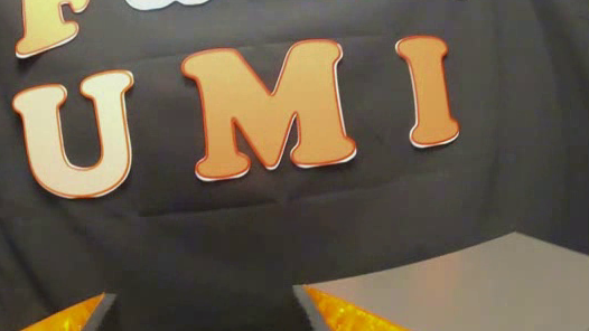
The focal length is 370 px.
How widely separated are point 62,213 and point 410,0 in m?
1.17

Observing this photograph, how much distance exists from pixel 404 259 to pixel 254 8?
0.82 m

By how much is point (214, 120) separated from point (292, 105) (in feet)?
0.61

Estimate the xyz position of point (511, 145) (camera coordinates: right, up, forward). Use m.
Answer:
(0.670, 0.057, 0.976)

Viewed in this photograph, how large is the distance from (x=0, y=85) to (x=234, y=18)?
2.206 feet

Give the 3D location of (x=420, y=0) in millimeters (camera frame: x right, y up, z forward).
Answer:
(409, 546, 957)

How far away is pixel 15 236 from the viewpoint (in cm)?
73.1

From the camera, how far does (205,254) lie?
2.645 feet

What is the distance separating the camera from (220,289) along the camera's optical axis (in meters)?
0.81

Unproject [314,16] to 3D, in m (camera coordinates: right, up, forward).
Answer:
(0.069, 0.438, 0.881)

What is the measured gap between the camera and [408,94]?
91.3 centimetres

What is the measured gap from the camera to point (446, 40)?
3.144ft

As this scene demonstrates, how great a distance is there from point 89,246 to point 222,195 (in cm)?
36.3

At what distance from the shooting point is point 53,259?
29.48 inches

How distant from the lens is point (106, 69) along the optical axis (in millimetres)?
785

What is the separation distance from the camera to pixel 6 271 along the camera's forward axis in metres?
0.71

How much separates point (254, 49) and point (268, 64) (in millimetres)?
54

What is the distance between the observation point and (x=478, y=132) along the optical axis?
950 millimetres
